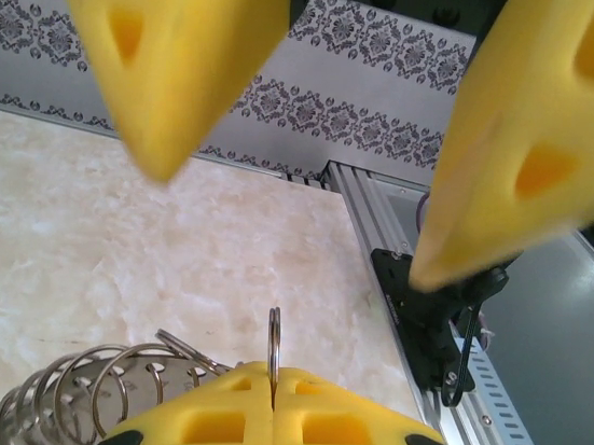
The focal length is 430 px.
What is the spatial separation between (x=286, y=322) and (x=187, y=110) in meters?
0.389

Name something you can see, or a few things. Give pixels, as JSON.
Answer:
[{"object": "keyring", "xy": [274, 344]}]

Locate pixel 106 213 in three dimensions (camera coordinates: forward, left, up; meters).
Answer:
(0.449, 0.207, 0.009)

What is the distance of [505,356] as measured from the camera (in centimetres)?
52.7

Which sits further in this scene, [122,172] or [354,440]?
[122,172]

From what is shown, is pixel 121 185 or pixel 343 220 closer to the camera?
pixel 121 185

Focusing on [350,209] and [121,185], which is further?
[350,209]

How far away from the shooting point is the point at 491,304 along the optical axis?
59.9cm

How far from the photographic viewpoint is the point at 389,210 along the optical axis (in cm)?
68.7

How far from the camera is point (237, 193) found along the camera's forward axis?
0.566 meters

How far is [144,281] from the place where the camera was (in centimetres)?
40.1

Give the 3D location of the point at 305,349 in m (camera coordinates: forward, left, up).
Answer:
(0.417, -0.008, -0.126)

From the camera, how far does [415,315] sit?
0.485 metres

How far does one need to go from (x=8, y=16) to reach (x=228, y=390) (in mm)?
644

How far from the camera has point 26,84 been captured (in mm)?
579

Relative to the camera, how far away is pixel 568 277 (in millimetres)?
749

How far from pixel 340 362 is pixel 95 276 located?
0.250 m

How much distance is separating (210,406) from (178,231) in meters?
0.418
